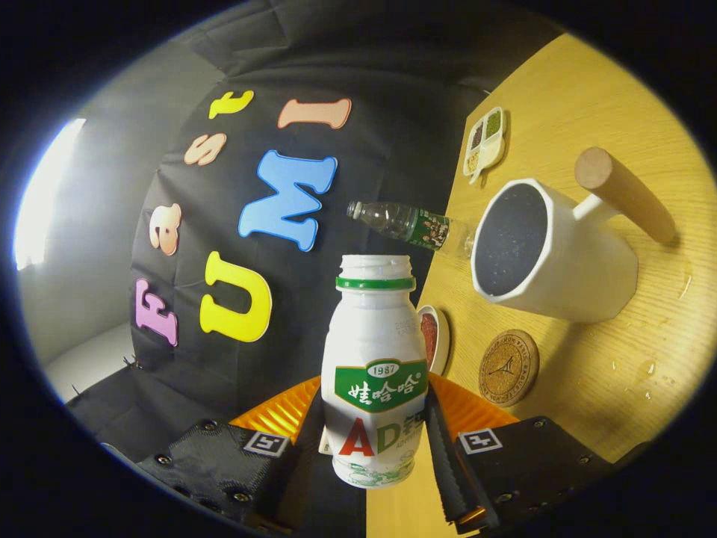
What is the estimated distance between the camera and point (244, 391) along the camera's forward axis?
2.452 feet

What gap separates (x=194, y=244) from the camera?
744mm

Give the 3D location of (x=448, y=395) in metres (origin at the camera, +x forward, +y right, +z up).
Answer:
(0.101, 0.044, -0.072)

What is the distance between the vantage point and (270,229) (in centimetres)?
72.2

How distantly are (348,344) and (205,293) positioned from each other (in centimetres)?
84.9

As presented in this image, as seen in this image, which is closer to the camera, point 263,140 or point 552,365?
point 552,365

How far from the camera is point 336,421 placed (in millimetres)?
97

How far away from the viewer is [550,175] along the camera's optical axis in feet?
0.68

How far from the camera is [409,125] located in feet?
2.20

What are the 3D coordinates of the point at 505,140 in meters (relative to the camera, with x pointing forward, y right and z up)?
(0.332, 0.261, 0.277)

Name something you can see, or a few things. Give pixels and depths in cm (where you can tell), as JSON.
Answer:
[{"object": "divided white dish", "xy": [485, 142]}, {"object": "round cork coaster", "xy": [508, 368], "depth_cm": 17.9}, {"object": "wooden table", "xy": [610, 112]}, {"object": "white juice bottle", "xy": [375, 370], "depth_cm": 9.4}, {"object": "clear plastic bottle", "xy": [408, 224]}, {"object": "wooden handle", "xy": [625, 193]}]

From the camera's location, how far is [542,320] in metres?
0.17

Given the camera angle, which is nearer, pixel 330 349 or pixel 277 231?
pixel 330 349

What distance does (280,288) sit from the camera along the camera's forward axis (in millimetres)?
730

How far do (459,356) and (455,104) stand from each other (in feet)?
2.98

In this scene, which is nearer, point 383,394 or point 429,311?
point 383,394

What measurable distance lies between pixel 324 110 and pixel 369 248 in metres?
0.59

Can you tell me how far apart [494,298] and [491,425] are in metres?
0.07
